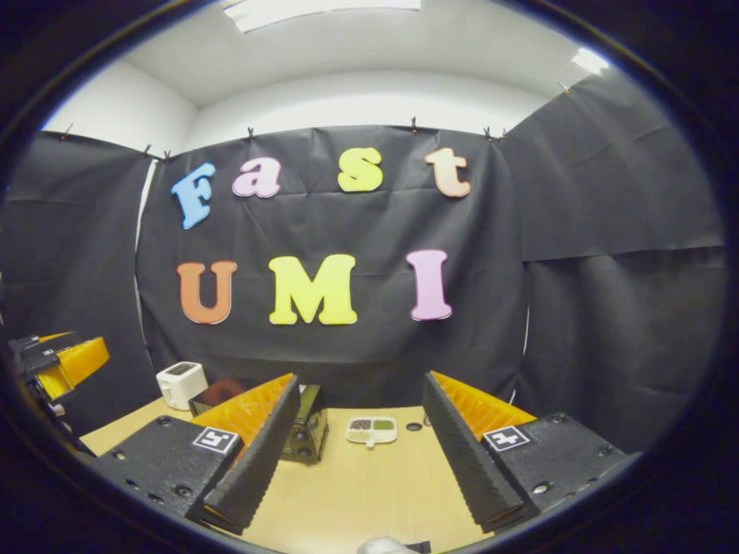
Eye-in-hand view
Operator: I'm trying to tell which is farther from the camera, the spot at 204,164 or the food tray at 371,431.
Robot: The spot at 204,164
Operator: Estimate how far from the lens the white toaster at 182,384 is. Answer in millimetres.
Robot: 613 mm
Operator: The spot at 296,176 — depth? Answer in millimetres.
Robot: 1013 mm
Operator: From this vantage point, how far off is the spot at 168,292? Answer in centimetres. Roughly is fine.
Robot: 87 cm
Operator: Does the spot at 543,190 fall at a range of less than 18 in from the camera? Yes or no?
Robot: No
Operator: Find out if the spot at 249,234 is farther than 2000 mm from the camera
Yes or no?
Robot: No
